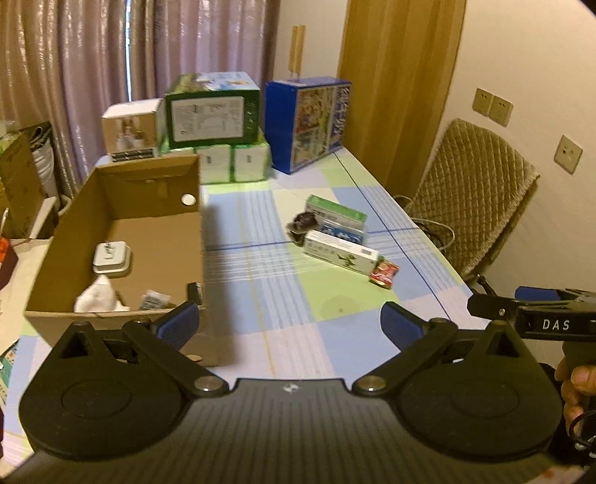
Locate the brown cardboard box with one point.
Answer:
(123, 238)

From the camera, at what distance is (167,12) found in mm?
990

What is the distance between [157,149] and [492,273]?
1.148 m

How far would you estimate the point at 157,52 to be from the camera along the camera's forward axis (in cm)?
113.6

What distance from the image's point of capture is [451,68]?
32.07 inches

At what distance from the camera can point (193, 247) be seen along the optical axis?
0.472 meters

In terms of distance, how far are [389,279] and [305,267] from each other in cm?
14.5

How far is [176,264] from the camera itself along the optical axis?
43.5cm

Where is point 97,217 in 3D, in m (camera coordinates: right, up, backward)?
(-0.358, 0.033, -0.425)

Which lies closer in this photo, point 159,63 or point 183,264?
point 183,264

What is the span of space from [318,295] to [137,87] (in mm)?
1484

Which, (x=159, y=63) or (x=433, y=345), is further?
(x=159, y=63)

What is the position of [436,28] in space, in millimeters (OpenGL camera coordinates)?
(529, 752, -689)

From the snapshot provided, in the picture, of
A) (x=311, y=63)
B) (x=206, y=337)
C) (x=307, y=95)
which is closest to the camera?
(x=206, y=337)

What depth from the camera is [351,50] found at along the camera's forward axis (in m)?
0.710

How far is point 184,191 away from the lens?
507 millimetres

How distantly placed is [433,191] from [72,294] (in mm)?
1153

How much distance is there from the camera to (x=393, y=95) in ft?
2.781
